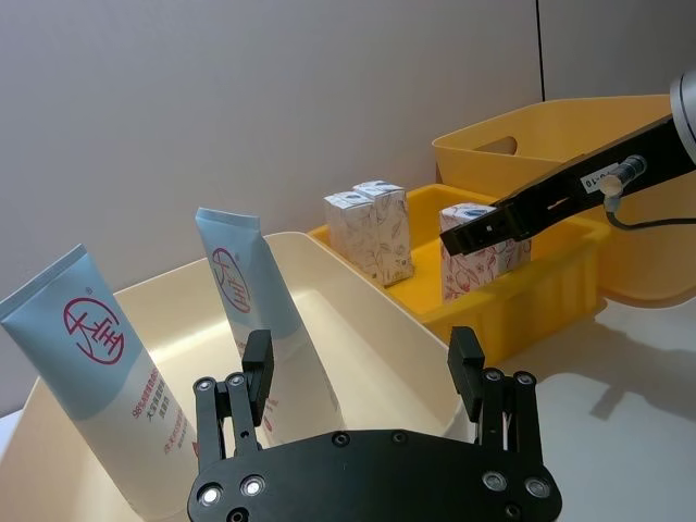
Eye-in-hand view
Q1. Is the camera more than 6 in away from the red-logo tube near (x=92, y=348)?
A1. Yes

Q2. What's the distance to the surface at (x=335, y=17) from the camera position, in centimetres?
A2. 44.1 cm

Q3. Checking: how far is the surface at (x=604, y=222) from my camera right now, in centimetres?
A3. 32.2 cm

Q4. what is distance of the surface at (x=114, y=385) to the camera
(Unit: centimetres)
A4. 21.0 cm

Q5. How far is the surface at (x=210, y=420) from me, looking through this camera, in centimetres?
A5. 14.2 cm

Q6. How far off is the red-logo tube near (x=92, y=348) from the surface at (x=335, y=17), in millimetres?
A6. 393 mm

